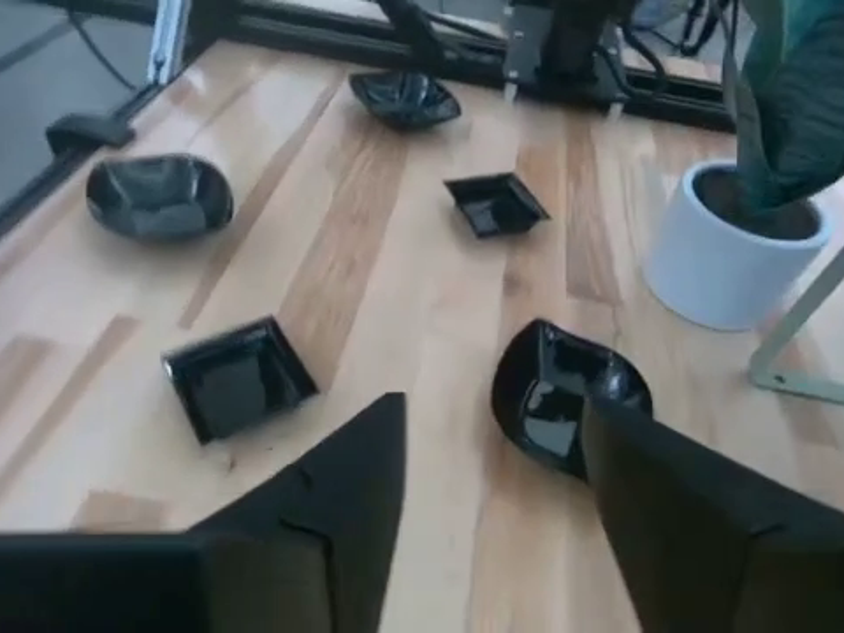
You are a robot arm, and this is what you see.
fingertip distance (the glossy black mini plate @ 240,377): 22.6 cm
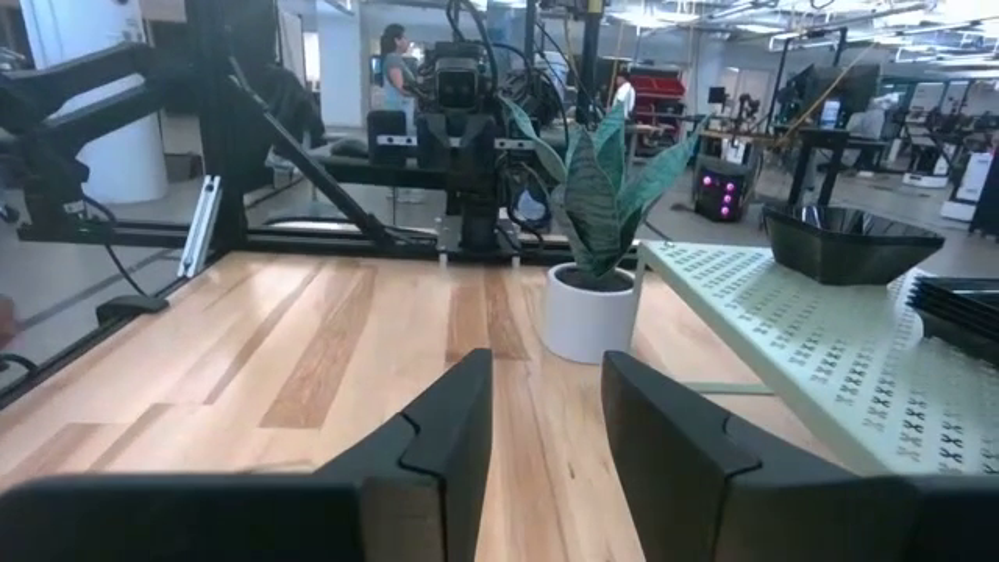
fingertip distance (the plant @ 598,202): 34.9 cm
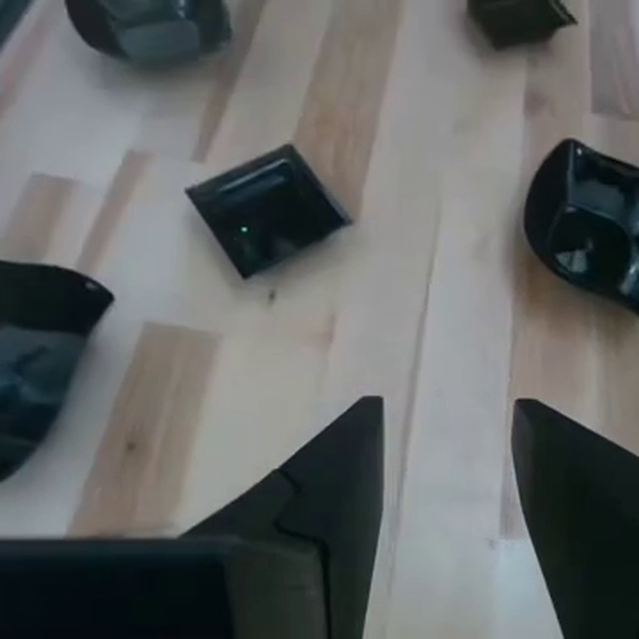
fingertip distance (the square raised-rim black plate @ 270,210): 22.0 cm
